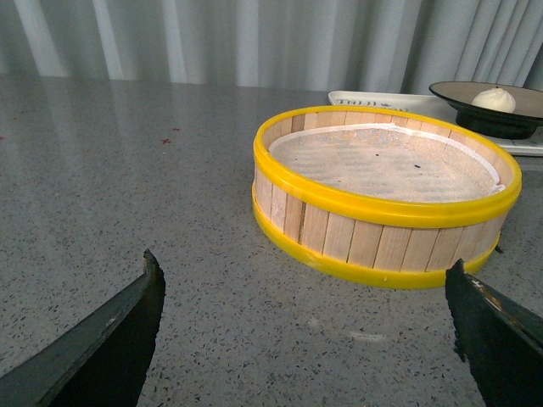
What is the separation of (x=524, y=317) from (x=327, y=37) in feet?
2.312

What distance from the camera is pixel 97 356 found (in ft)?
0.219

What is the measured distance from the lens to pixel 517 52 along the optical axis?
672mm

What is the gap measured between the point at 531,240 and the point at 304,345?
0.777 feet

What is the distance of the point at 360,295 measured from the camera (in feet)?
0.750

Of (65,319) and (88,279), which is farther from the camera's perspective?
(88,279)

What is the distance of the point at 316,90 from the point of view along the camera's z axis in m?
0.736

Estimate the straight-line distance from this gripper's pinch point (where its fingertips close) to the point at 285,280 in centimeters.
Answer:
13.8

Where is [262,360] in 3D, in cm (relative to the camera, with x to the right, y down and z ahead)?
(-0.5, 8.3, 18.4)

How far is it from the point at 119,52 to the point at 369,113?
22.50 inches

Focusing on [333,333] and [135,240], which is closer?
[333,333]

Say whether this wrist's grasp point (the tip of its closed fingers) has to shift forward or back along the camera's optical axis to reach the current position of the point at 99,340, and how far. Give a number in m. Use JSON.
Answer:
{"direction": "back", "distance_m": 0.034}

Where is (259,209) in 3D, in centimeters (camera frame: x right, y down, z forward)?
(-1.0, 0.1, 27.9)

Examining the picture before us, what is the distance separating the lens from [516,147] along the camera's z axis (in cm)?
47.5

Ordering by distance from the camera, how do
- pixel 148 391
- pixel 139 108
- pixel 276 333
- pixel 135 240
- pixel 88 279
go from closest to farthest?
pixel 148 391, pixel 276 333, pixel 88 279, pixel 135 240, pixel 139 108

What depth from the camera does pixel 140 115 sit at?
535 millimetres

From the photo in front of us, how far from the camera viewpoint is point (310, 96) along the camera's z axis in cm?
69.8

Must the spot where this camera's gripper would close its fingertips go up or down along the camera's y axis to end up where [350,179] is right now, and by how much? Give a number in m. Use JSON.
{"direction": "up", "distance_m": 0.048}

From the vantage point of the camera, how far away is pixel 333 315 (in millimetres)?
213

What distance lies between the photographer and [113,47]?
68.9cm

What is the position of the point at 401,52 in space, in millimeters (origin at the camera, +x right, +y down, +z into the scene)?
(265, -317, 680)

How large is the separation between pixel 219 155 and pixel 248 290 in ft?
0.742

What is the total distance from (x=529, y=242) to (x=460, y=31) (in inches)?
20.92

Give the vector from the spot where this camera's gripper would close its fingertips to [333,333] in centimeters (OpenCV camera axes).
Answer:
(2.9, 5.3, 9.9)

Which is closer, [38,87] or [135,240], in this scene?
[135,240]

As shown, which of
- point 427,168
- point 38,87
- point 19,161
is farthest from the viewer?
point 38,87

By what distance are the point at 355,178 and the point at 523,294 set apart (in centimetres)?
15.4
